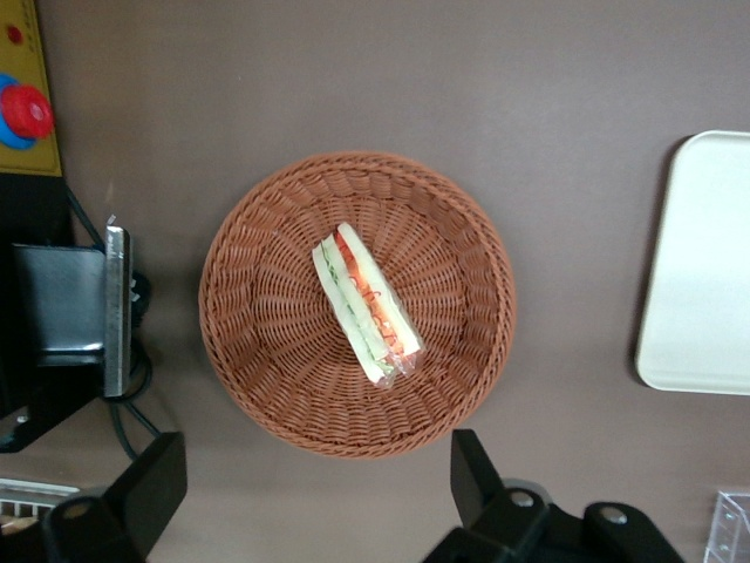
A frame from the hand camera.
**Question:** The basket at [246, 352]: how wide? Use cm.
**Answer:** 29.0 cm

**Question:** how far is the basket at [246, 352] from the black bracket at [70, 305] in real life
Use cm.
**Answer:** 16.3 cm

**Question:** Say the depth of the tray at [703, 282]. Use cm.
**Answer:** 46.7 cm

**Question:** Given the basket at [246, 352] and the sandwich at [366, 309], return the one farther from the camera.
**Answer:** the basket

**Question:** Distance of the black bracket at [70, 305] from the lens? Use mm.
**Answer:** 413 mm

